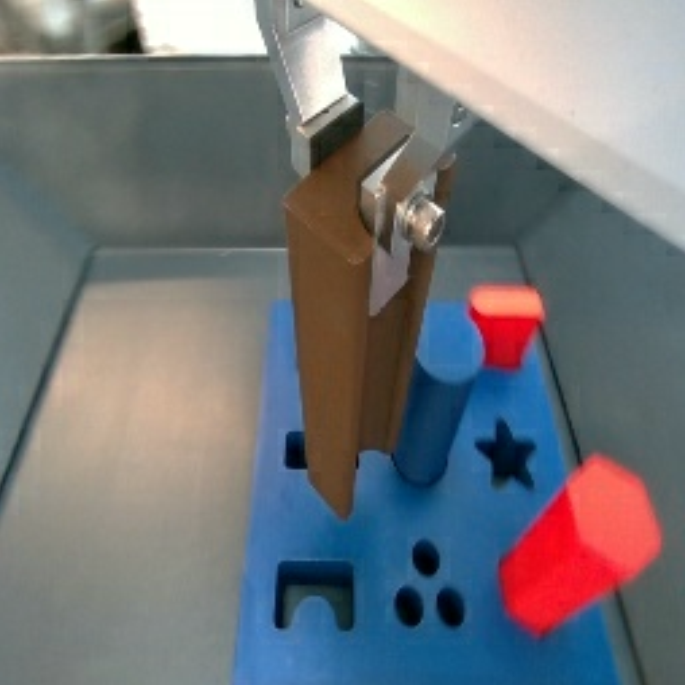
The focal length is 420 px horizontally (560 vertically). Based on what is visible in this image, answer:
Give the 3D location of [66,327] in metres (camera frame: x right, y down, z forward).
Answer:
(-0.284, -0.011, 0.423)

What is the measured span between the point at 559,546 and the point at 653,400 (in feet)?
0.628

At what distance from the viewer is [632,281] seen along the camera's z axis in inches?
14.41

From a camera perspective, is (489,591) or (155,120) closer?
(489,591)

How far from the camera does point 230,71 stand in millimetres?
389

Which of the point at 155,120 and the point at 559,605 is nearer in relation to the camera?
the point at 559,605

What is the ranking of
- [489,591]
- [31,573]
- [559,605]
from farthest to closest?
1. [31,573]
2. [489,591]
3. [559,605]

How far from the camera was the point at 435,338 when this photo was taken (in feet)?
0.772

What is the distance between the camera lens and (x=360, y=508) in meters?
0.295

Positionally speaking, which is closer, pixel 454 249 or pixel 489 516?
pixel 489 516

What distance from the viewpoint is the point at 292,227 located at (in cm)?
13.1

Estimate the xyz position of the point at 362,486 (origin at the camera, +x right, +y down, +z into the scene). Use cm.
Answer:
(1.4, 7.8, 30.1)

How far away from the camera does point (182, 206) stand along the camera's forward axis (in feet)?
1.488

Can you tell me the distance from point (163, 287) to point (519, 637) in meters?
0.402

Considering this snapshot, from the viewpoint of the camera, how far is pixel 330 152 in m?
0.133

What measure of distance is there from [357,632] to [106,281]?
0.379 meters

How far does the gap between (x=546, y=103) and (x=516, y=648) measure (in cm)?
26.4

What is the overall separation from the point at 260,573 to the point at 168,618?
0.292 ft

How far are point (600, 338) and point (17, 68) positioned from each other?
559 mm

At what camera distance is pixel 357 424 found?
0.173 metres

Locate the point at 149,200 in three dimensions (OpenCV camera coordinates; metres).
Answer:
(-0.208, -0.115, 0.448)

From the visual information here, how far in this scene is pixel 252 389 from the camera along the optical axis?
0.395 metres

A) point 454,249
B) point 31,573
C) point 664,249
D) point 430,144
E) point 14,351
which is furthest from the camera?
point 454,249
